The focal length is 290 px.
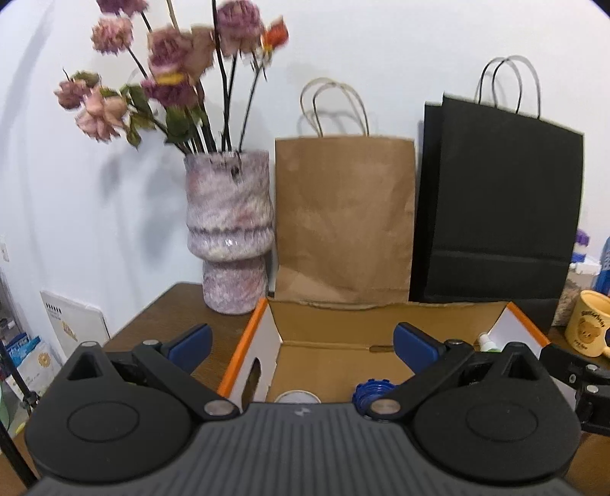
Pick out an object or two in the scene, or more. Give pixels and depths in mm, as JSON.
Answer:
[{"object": "white cap", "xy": [297, 396], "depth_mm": 247}, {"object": "brown paper bag", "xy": [343, 221], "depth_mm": 392}, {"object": "blue cap", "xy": [372, 389], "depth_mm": 254}]

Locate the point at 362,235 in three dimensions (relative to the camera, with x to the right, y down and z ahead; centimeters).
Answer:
(8.1, -2.6, 38.9)

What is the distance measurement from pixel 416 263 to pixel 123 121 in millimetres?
459

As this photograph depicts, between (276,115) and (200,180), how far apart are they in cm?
17.3

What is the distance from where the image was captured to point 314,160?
389 millimetres

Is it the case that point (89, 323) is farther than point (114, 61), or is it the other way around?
point (89, 323)

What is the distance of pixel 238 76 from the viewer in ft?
1.32

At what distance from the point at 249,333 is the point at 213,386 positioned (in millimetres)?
87

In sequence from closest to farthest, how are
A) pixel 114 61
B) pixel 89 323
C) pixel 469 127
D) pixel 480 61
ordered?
pixel 469 127 < pixel 480 61 < pixel 114 61 < pixel 89 323

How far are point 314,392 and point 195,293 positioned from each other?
0.996 feet

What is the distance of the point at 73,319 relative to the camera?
709 millimetres

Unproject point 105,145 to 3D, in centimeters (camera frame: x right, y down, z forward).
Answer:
(-44.9, -24.8, 49.3)

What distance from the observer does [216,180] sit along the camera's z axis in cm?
34.3

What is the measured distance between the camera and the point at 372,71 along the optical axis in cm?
36.9

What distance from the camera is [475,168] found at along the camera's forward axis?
0.30 metres

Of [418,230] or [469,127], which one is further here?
[418,230]

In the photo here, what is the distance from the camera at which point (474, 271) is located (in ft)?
1.09

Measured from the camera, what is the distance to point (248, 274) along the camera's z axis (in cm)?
41.7
